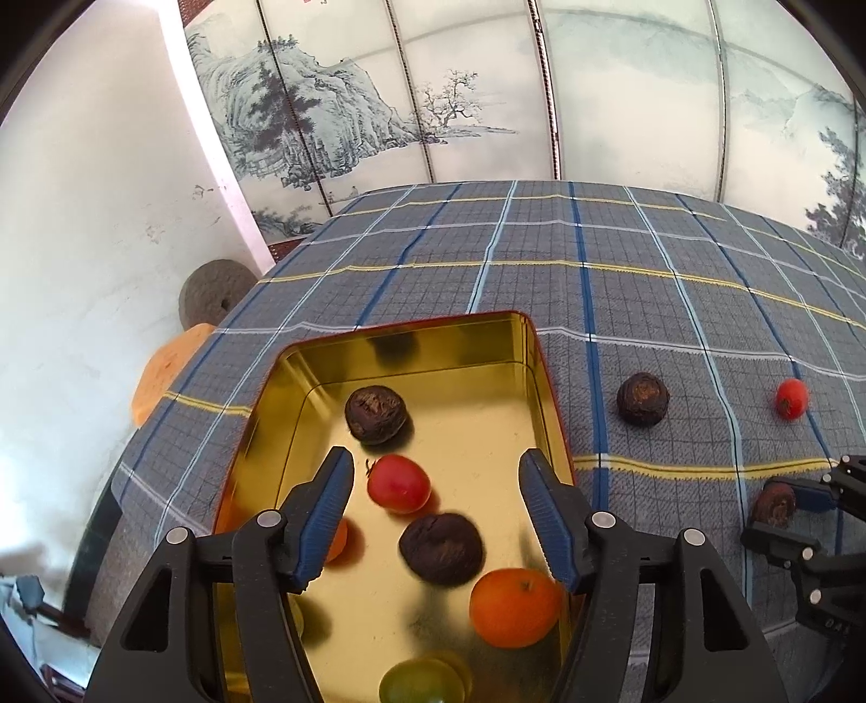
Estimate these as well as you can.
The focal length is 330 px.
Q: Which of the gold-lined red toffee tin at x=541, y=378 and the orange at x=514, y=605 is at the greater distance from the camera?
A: the gold-lined red toffee tin
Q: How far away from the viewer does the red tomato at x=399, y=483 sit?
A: roughly 16.1 cm
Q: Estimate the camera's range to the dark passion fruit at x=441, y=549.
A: roughly 13.3 cm
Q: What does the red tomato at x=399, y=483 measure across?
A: roughly 3.4 cm
